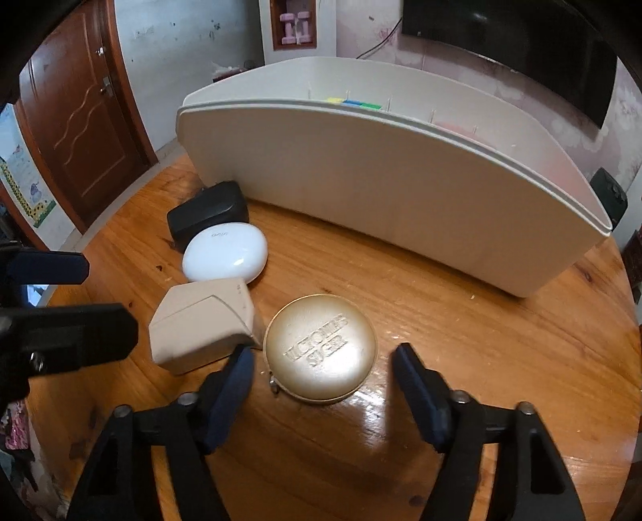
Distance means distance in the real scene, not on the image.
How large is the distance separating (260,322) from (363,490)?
0.096m

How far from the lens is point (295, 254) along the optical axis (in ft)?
0.496

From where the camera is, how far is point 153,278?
5.61 inches

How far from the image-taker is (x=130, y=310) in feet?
0.423

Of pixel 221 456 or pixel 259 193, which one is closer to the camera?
pixel 221 456

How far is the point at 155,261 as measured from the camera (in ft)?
0.494

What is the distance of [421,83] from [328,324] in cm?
30.3

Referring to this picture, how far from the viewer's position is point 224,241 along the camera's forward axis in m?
0.128

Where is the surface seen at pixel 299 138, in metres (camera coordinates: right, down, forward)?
(-0.013, -0.074, 0.111)

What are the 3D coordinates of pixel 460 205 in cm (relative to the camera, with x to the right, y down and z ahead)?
(6.5, -3.7, 10.2)

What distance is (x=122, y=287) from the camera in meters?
0.139

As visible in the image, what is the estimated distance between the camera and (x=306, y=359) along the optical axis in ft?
0.320

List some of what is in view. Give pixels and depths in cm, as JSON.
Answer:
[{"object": "wooden table", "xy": [482, 341], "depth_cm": 11.9}, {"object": "big white bin", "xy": [381, 180], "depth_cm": 11.3}, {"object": "round gold case", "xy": [321, 348], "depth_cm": 10.0}, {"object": "beige box", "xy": [201, 321], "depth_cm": 10.2}, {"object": "black plug", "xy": [207, 213], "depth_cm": 14.0}, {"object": "white egg-shaped case", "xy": [225, 257], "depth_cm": 12.2}]

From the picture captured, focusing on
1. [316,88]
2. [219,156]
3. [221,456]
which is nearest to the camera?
[221,456]

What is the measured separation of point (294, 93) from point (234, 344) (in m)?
0.310

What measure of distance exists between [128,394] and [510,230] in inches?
8.94

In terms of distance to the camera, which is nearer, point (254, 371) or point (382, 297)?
point (254, 371)

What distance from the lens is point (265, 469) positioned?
3.44 inches
